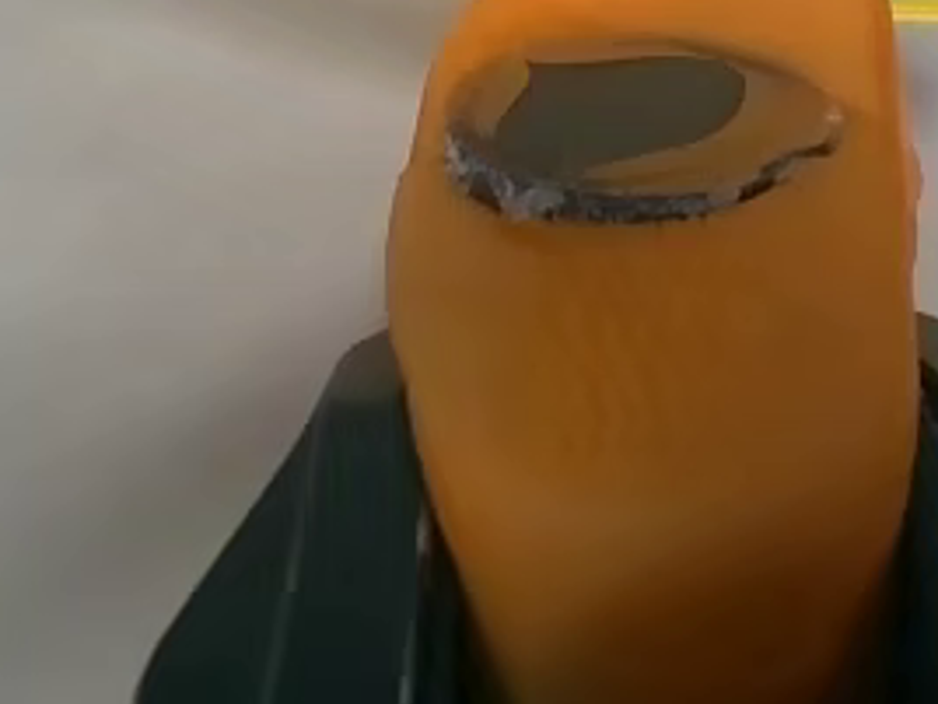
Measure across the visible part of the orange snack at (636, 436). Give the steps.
Real span ≈ 2.4 cm
Edges: (418, 436), (915, 436)
Span in pixels = 915 − 418 = 497 px
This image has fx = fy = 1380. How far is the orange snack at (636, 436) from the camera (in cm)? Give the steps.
Depth = focal length × real span / span in pixels = 1380 × 2.4 / 497 = 6.7 cm
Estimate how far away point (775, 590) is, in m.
0.06
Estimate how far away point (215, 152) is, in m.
0.14
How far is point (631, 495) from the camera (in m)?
0.06
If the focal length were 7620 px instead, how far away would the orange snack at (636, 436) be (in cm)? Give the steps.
Depth = focal length × real span / span in pixels = 7620 × 2.4 / 497 = 36.8 cm
